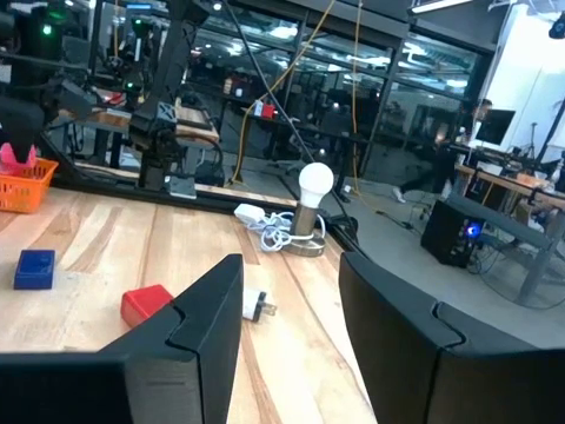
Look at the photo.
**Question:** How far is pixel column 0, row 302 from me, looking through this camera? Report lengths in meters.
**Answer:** Around 0.363 meters

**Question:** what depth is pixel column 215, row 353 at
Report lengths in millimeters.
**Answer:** Around 70 millimeters

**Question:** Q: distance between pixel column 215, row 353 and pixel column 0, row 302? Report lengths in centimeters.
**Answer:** Around 40.1 centimeters

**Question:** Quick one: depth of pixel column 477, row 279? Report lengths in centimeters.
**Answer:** Around 322.8 centimeters

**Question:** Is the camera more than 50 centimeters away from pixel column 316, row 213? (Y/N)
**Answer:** Y

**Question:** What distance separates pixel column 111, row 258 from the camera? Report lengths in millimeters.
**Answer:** Around 496 millimeters

